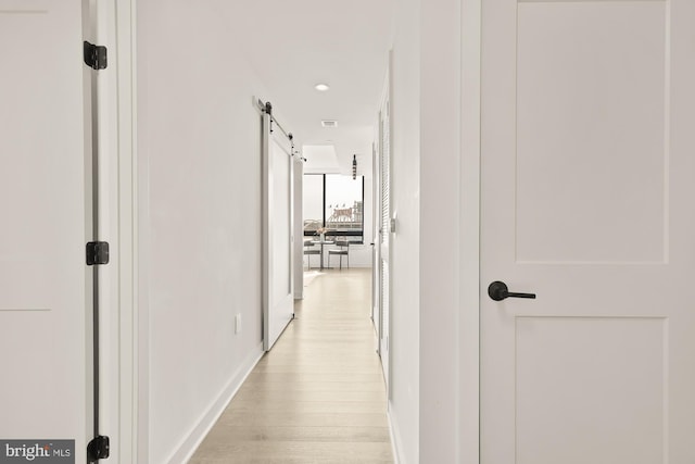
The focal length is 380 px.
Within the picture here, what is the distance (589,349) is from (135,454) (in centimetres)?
174

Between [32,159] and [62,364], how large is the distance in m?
0.76

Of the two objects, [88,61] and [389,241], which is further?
[389,241]

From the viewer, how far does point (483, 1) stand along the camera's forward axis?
1.31m

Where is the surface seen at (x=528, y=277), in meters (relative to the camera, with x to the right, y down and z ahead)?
(0.62, 0.16, 1.32)

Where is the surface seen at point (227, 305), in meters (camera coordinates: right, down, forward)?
(-0.81, 0.50, 2.57)

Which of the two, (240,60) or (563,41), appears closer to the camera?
(563,41)

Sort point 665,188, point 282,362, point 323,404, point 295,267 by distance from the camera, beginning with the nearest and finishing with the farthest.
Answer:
point 665,188 → point 323,404 → point 282,362 → point 295,267

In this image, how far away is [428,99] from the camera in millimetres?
1316

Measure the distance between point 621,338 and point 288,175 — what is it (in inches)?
158

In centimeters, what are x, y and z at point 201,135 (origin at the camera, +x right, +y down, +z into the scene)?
(-82, -54, 215)

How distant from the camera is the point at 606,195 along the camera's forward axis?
1.32 m

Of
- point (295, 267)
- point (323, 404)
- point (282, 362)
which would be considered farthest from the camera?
point (295, 267)

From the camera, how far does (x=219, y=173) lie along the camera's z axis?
95.8 inches

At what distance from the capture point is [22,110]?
1388 millimetres

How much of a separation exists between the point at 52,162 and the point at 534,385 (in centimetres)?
190

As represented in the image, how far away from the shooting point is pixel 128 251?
1488 millimetres

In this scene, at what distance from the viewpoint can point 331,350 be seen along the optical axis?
3604 mm

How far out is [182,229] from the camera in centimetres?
192

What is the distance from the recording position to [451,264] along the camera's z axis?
1.32 metres

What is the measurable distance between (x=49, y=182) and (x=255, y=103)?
6.85ft

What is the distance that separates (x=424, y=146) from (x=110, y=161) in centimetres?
118
